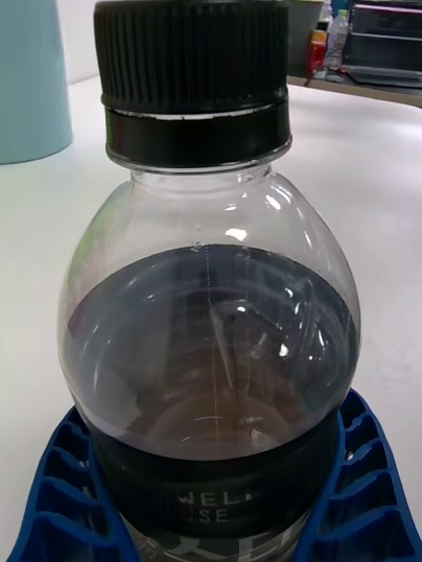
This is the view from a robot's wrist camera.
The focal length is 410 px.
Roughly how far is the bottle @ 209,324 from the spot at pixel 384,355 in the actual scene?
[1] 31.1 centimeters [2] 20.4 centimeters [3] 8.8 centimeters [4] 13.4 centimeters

2

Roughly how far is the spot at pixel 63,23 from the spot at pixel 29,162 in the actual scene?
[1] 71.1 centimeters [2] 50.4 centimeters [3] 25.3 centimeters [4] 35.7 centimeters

4

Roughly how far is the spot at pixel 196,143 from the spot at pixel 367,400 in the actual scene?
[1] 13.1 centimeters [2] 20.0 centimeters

2

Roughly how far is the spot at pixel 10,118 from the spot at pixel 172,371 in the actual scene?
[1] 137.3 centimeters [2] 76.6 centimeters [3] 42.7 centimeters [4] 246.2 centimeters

3

